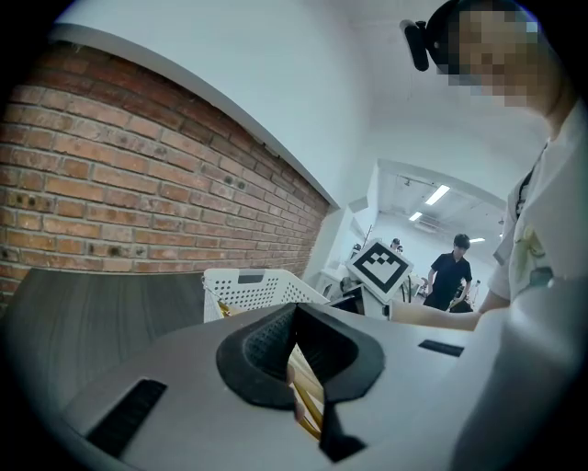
For pixel 237,142 versus the basket @ 254,289, closer to the camera is the basket @ 254,289.
Looking through the camera, pixel 383,273 is about 0.141 m away.
distance from pixel 237,142 to the basket @ 254,289 is roughly 0.598 m
